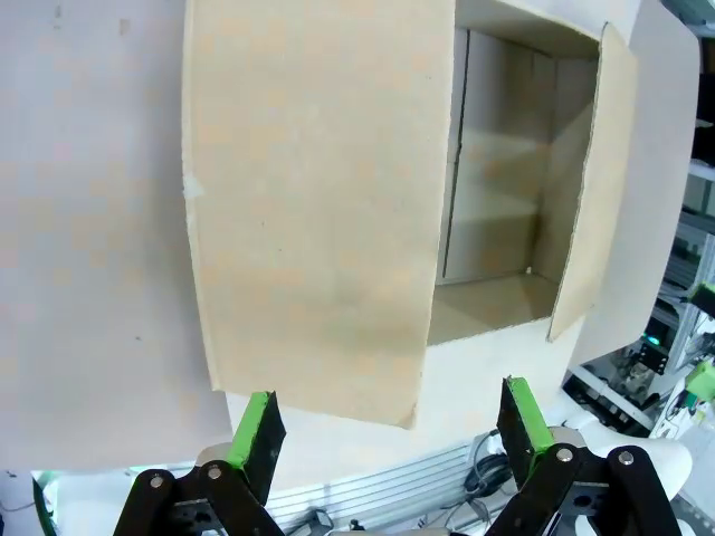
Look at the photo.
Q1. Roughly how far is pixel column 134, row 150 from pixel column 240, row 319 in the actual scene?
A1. 16 cm

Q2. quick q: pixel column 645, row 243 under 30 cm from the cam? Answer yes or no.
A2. no

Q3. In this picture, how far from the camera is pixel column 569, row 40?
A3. 27 cm

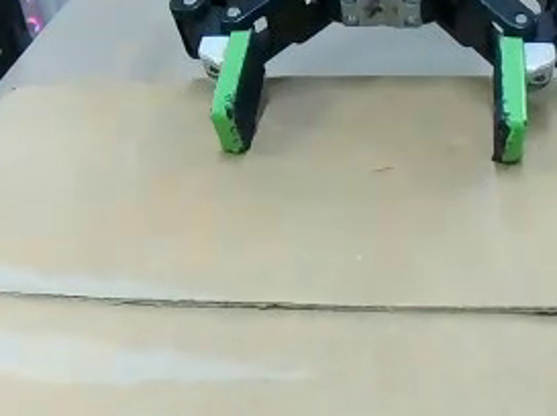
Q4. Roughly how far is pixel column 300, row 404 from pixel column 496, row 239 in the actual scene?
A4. 7 cm

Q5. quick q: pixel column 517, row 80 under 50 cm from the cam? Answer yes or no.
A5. yes

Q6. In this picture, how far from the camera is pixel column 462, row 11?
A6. 26 cm

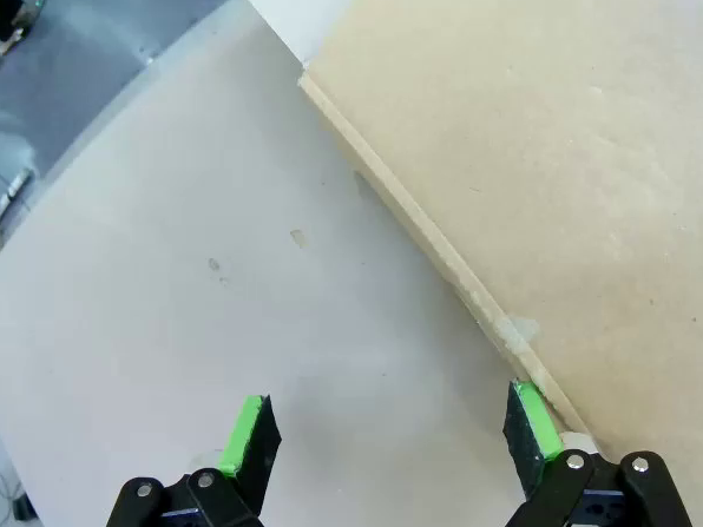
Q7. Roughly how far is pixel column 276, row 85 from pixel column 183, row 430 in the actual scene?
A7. 24 cm

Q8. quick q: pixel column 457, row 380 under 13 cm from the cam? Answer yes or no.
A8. no

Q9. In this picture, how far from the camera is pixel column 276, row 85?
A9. 28 cm

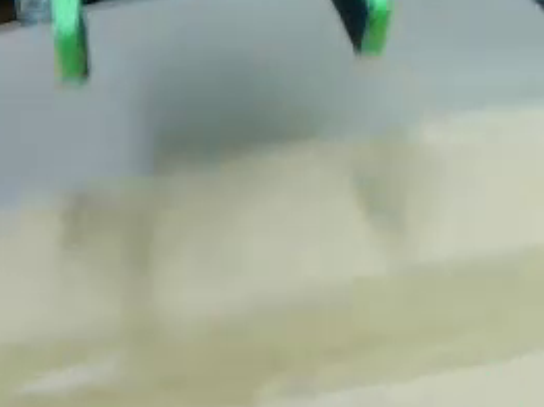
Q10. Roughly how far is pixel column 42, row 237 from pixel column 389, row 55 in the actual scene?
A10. 36 cm

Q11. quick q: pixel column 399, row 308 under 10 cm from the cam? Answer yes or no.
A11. no

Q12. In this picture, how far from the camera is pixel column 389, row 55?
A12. 58 cm

